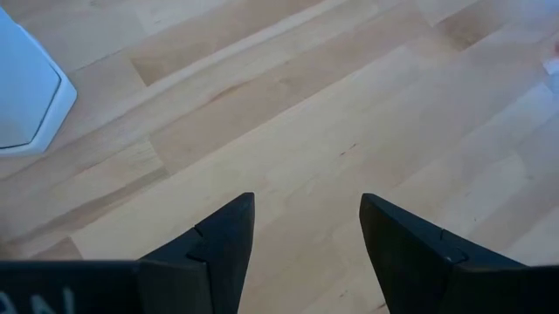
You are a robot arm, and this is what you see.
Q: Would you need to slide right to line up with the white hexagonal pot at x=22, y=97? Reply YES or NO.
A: NO.
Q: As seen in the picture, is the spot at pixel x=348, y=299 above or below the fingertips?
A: The spot at pixel x=348, y=299 appears below the fingertips in the picture.
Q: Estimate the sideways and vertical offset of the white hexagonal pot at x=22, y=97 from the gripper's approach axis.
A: You'd move 0.216m to the left and 0.026m up.
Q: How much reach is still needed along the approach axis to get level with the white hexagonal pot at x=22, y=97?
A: Around 0.128m to go.
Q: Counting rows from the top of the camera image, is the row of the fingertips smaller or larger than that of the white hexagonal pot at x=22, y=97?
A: The row number is larger for the fingertips.
